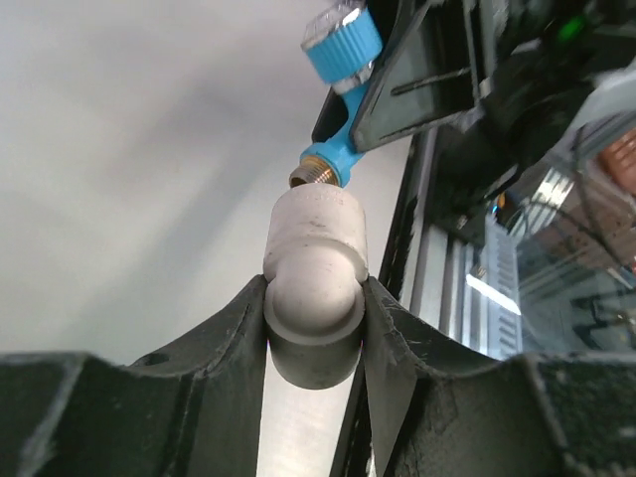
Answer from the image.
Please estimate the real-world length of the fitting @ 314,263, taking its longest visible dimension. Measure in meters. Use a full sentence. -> Physically, the fitting @ 314,263 is about 0.071 m in length.
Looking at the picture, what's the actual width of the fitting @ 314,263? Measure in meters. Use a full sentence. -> From the image, the width of the fitting @ 314,263 is estimated at 0.030 m.
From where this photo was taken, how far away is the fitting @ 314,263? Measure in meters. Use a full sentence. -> Seen from the camera, the fitting @ 314,263 lies at a depth of 0.119 m.
